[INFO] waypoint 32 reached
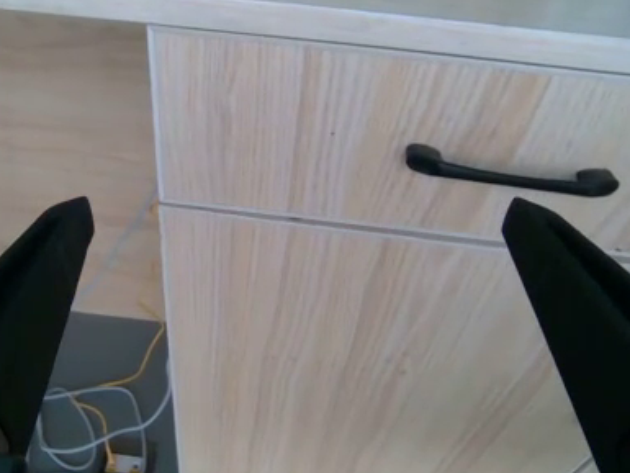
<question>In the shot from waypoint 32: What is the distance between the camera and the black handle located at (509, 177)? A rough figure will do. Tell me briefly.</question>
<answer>0.34 m.</answer>
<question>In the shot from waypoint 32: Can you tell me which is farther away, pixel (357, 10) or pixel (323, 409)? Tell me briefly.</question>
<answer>Pixel (323, 409), by depth.</answer>
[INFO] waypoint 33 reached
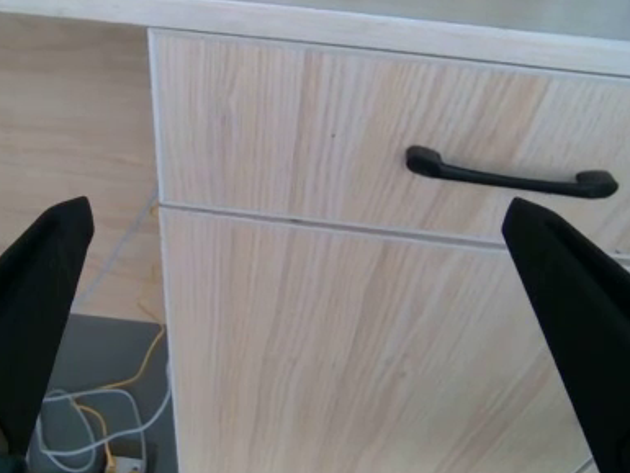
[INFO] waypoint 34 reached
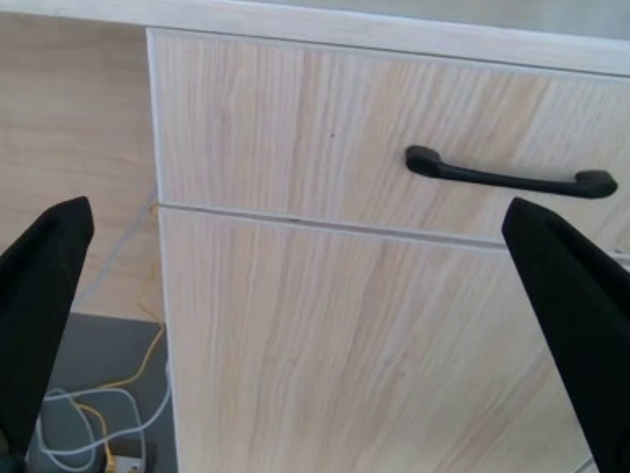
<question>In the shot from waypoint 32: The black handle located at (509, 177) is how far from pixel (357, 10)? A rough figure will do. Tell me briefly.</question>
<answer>That's roughly 0.13 m.</answer>
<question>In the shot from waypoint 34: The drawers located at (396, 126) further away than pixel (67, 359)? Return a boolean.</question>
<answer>false</answer>
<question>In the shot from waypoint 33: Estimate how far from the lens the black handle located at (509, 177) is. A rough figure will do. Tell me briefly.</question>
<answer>It's about 0.34 m away.</answer>
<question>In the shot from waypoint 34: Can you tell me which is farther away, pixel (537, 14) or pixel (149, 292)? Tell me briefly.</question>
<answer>Pixel (149, 292) is the farther one.</answer>
